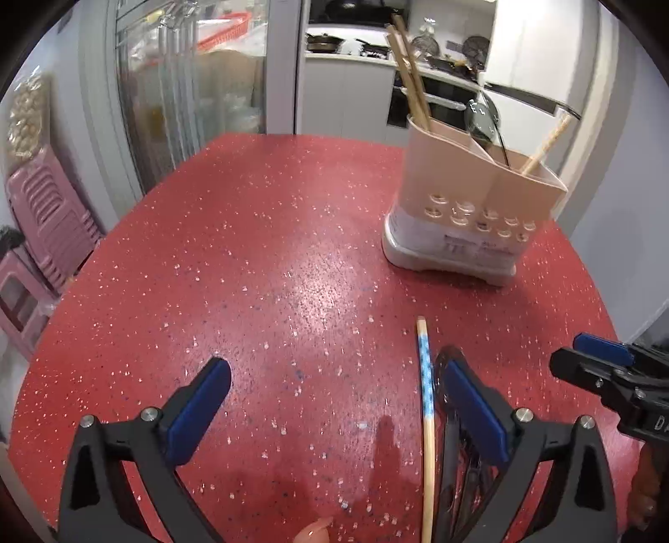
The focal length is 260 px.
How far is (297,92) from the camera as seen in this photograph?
1.465 feet

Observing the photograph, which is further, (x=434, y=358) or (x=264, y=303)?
(x=264, y=303)

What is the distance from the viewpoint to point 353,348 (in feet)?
0.62

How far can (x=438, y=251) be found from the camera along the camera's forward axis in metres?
0.23

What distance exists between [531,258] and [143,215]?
55.6 cm

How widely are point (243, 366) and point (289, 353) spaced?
0.117 feet

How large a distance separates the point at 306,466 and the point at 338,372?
71 millimetres

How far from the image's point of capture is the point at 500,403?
7.1 centimetres

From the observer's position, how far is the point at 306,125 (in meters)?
1.76

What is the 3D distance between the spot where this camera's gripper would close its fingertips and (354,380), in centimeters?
5.4

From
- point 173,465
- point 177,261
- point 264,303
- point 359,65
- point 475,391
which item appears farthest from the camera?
point 359,65

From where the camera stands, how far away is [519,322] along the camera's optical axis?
21.6 centimetres

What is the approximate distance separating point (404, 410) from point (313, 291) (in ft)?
0.40

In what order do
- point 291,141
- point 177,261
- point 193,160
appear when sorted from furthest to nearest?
point 291,141, point 193,160, point 177,261

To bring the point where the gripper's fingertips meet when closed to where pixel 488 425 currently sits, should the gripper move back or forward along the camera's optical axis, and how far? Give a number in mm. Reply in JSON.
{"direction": "back", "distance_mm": 65}

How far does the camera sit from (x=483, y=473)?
12.1 centimetres

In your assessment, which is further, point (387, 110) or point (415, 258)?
point (387, 110)

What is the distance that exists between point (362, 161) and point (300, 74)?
273 mm

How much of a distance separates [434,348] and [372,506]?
129 mm

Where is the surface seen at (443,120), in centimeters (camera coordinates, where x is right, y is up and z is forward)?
(76.3, 118.4, 146.1)

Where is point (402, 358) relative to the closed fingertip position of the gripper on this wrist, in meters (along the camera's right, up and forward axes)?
(0.049, -0.020, 0.056)

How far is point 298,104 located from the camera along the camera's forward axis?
0.48 meters

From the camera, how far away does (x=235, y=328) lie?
0.19 m

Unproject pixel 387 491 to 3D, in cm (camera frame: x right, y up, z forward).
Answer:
(3.2, -13.0, 12.2)

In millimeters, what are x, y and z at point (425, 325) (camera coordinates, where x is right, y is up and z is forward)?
(72, -32, 199)

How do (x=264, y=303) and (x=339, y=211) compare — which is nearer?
(x=264, y=303)

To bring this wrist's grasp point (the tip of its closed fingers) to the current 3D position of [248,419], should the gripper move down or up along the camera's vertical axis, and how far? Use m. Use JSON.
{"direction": "down", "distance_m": 0.053}
